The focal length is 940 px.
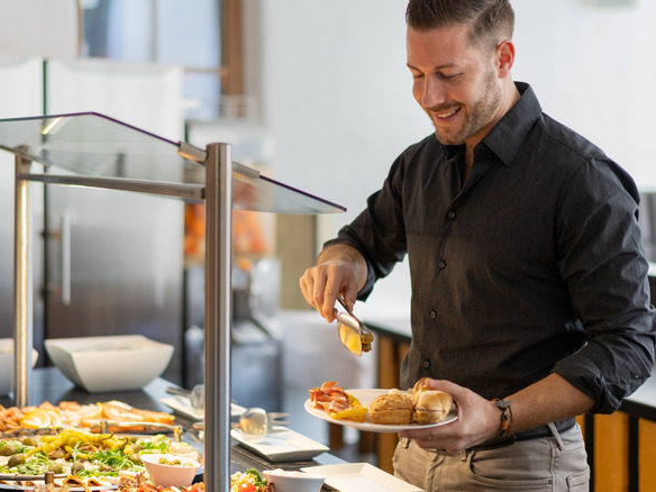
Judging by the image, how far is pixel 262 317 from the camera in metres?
4.56

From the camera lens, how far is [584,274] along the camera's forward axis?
1324mm

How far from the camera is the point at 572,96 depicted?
19.7ft

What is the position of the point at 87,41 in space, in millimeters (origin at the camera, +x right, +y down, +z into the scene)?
(-1284, -1093, 4986)

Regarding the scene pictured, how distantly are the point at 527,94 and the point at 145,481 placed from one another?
849 mm

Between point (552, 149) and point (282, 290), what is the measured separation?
13.3 ft

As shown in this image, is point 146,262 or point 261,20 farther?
point 261,20

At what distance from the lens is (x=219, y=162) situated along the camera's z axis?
3.56 ft

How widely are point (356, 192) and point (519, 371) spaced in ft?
13.5

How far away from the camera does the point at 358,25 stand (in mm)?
5425

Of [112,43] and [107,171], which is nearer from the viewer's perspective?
[107,171]

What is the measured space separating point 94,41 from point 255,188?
4.02m

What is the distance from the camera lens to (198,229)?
4.39 m

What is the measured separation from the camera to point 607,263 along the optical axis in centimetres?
131

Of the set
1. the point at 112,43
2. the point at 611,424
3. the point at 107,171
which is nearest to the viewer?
the point at 107,171

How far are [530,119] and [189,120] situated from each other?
10.2 ft

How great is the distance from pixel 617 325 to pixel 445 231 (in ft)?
1.13

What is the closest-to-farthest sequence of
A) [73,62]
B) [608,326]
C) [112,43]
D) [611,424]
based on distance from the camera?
1. [608,326]
2. [611,424]
3. [73,62]
4. [112,43]

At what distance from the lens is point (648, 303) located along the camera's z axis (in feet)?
4.38

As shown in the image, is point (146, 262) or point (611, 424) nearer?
point (611, 424)

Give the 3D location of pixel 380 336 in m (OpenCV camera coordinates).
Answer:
(0.18, 0.31, 3.28)

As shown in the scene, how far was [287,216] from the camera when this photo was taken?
5.32 meters

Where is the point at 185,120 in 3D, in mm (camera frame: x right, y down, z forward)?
(-670, -590, 4427)
